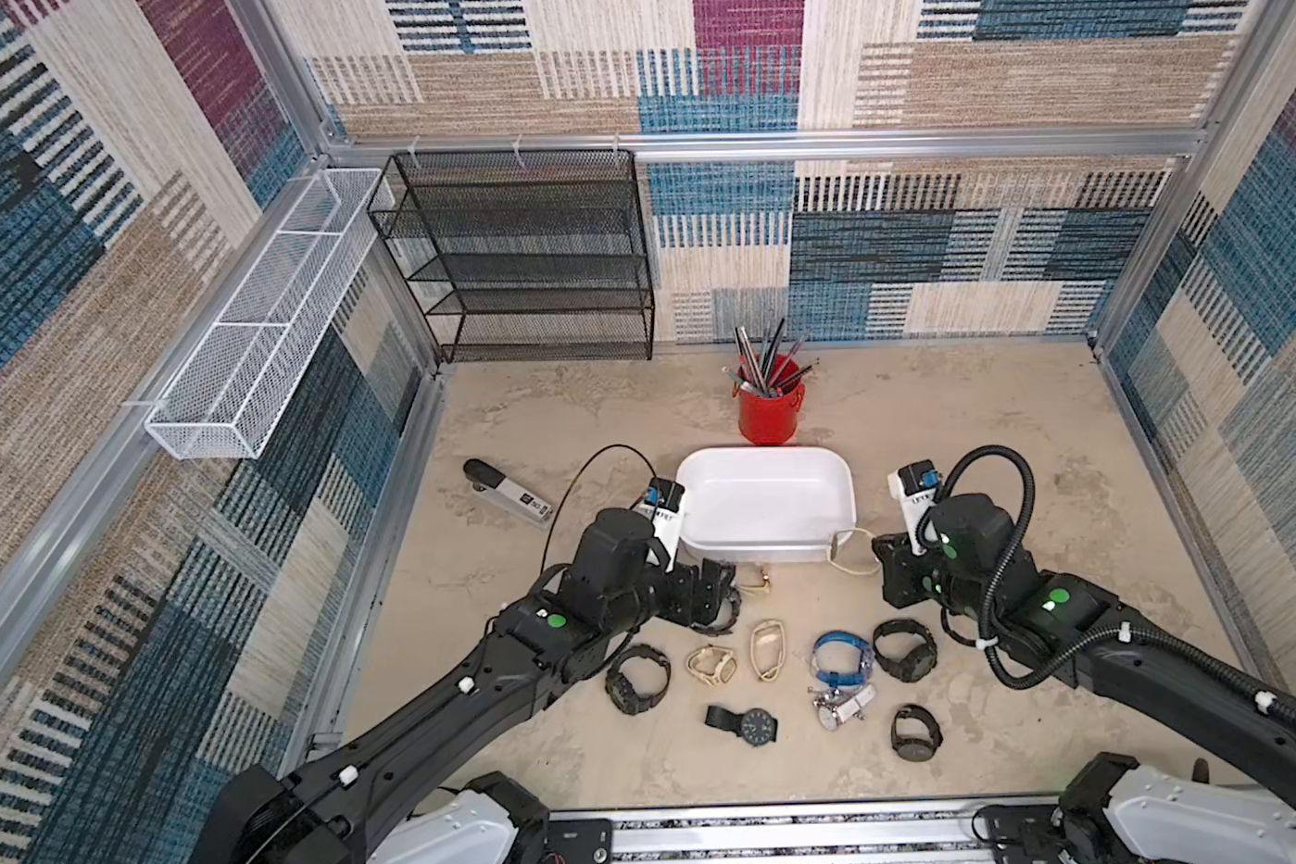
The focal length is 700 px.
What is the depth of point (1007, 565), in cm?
60.3
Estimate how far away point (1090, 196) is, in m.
1.054
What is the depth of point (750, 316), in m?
1.223
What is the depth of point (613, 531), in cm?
63.3
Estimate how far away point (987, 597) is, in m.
0.603
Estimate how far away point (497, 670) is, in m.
0.544
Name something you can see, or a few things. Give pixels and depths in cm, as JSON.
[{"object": "black flat analog watch", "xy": [756, 726], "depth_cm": 83.2}, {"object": "silver metal watch", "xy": [834, 708], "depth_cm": 82.1}, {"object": "dark brown round watch", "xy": [910, 748], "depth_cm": 79.9}, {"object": "black wire mesh shelf", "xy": [504, 256], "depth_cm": 112.3}, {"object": "red metal pen bucket", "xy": [770, 417], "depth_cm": 110.8}]
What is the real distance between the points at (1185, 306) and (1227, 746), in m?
0.757
